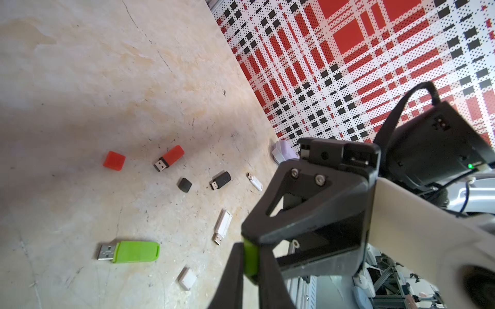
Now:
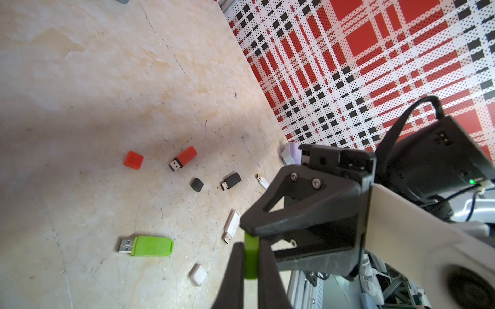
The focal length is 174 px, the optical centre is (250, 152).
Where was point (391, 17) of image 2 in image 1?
[376, 15]
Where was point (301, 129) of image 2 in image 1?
[292, 127]
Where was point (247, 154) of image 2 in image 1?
[237, 152]
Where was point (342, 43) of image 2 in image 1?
[330, 41]
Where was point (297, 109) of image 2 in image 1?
[287, 107]
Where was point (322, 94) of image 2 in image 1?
[311, 92]
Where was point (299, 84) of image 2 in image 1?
[288, 82]
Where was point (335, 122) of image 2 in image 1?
[324, 119]
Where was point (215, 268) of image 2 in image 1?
[205, 271]
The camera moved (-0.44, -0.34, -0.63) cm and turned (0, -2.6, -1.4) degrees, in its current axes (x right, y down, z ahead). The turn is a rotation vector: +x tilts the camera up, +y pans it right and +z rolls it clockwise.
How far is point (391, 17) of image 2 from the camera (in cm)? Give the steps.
Match in image 1: (376, 15)
Lens distortion: small, but non-square pixels can throw off triangulation
Estimated depth ≈ 50.5 cm
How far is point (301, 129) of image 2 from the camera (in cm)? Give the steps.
Match in image 1: (292, 127)
Lens distortion: small
With the camera's turn undone = (292, 127) rotated by (0, 2.6, 1.4) degrees = (301, 128)
Shift in y = 128 - 129 = -1 px, too small to triangulate
Estimated depth ≈ 72.5 cm
